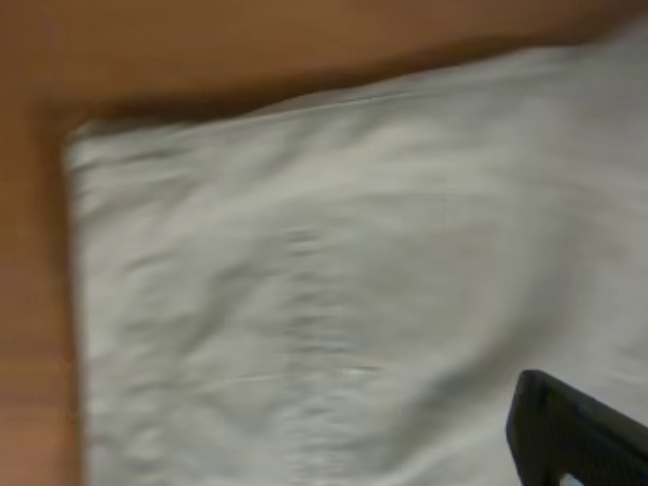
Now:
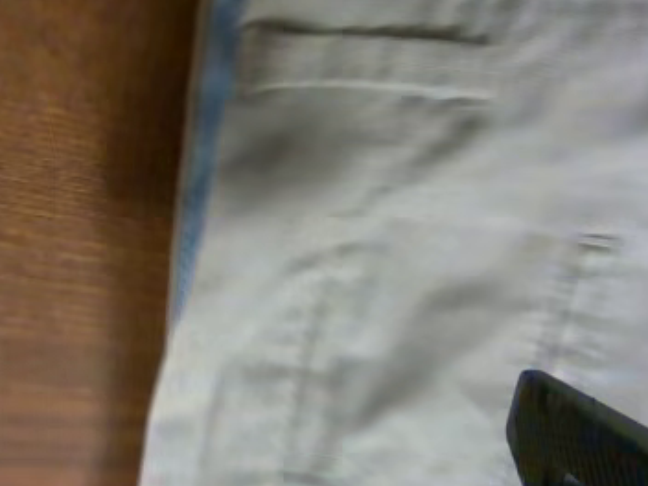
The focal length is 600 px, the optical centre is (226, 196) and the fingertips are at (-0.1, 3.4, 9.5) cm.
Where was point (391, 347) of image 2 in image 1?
[201, 305]
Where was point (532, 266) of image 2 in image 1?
[268, 253]
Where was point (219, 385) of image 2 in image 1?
[115, 337]
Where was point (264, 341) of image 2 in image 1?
[131, 310]
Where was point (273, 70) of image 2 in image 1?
[89, 182]
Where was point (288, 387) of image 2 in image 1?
[148, 333]
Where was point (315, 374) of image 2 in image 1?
[162, 325]
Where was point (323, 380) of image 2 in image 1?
[166, 327]
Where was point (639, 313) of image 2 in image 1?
[347, 270]
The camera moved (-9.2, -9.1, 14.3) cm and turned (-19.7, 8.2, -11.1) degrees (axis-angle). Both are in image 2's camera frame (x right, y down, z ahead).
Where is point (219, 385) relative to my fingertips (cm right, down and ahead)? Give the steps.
Match in image 1: (115, 337)
Lens distortion: small
With the camera's turn undone = (115, 337) rotated by (19.7, -8.2, 11.1) degrees = (19, 97)
Disparity in y = 97 - 385 = -288 px
Pixels from centre = 97 - 196 = -99 px
Depth = (focal length * move down - pixels from centre * move ahead) / disparity = (600 * (-9.1) - (-99) * 14.3) / (-288) = (-5460 - (-1415.7)) / (-288) = -4044.3 / (-288) = 14.0 cm
Right of the camera = (x - centre x) * depth / focal length = (219 - 226) * 14.0 / 600 = -0.2 cm
Down from the camera = (y - centre y) * depth / focal length = (385 - 196) * 14.0 / 600 = 4.4 cm
From the fingertips = (right, down, depth) - fingertips = (-0.2, 4.4, 14.0) - (-0.1, 3.4, 9.5) = (-0.1, 1.0, 4.5) cm
If I closed now, would that point be between the fingertips? no
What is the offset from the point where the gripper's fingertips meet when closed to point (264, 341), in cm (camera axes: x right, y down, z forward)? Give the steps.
Match in image 1: (131, 310)
Lens distortion: small
With the camera's turn undone = (131, 310) rotated by (19.7, -8.2, 11.1) degrees = (39, 73)
Disparity in y = 73 - 341 = -268 px
Pixels from centre = 73 - 196 = -123 px
Depth = (focal length * move down - pixels from centre * move ahead) / disparity = (600 * (-9.1) - (-123) * 14.3) / (-268) = (-5460 - (-1758.9)) / (-268) = -3701.1 / (-268) = 13.8 cm
Right of the camera = (x - centre x) * depth / focal length = (264 - 226) * 13.8 / 600 = 0.9 cm
Down from the camera = (y - centre y) * depth / focal length = (341 - 196) * 13.8 / 600 = 3.3 cm
From the fingertips = (right, down, depth) - fingertips = (0.9, 3.3, 13.8) - (-0.1, 3.4, 9.5) = (1.0, -0.1, 4.3) cm
If I closed now, would that point be between the fingertips? no
